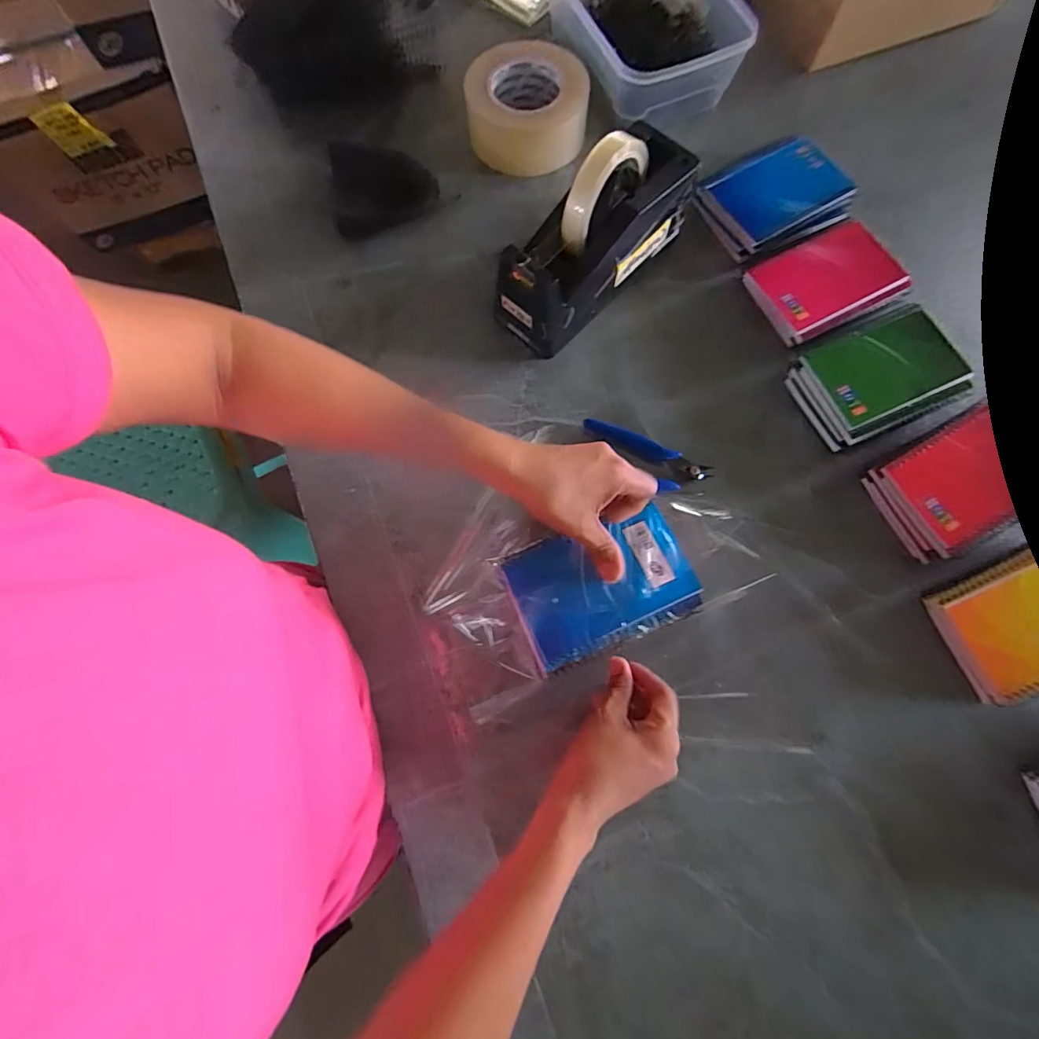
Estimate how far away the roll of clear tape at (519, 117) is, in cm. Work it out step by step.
Edge pixels: (524, 39), (524, 178)
Real size ≈ 15.4 cm
Apparent size = 178 − 39 = 139 px
Focal length ≈ 480 px
Distance = focal length × real size / apparent size = 480 × 15.4 / 139 = 53.2 cm
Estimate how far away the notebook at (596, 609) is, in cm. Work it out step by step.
Edge pixels: (519, 619), (681, 548)
Real size ≈ 13.3 cm
Apparent size = √((681 − 519)² + (619 − 548)²) = 177 px
Distance = focal length × real size / apparent size = 480 × 13.3 / 177 = 36.1 cm
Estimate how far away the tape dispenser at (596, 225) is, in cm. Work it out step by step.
Edge pixels: (680, 144), (512, 336)
Real size ≈ 23.3 cm
Apparent size = √((680 − 512)² + (336 − 144)²) = 255 px
Distance = focal length × real size / apparent size = 480 × 23.3 / 255 = 43.9 cm
